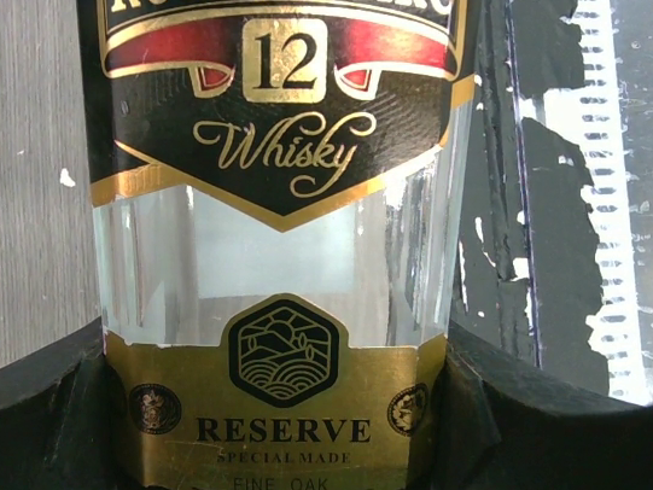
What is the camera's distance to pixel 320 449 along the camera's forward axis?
3.56 inches

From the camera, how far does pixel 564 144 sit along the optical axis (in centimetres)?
32.1

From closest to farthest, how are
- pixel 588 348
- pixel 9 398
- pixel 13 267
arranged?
pixel 9 398
pixel 13 267
pixel 588 348

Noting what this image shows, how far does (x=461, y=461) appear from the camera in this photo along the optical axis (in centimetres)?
8.7

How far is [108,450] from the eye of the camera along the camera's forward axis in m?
0.095

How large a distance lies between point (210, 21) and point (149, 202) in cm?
2.8

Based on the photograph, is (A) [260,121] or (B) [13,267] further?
(B) [13,267]

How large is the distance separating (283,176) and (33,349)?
9.40 inches

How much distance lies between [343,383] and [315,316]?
0.042 ft

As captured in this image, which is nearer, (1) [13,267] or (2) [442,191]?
(2) [442,191]

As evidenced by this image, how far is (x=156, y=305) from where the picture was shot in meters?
0.083

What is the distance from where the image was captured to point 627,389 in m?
0.321

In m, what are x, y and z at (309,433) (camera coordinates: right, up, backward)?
(-0.003, -0.032, -0.089)

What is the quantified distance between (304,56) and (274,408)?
0.057m

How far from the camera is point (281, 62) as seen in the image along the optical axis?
0.246 ft

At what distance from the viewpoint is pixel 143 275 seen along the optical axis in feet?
0.270

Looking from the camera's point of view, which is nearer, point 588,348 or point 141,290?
point 141,290

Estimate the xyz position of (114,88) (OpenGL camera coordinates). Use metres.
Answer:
(-0.032, 0.023, -0.075)

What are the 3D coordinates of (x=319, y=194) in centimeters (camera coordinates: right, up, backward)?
(-0.1, 0.8, -8.0)

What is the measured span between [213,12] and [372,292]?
0.049m

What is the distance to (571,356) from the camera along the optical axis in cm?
31.5

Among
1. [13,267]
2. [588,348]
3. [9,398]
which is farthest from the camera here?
[588,348]
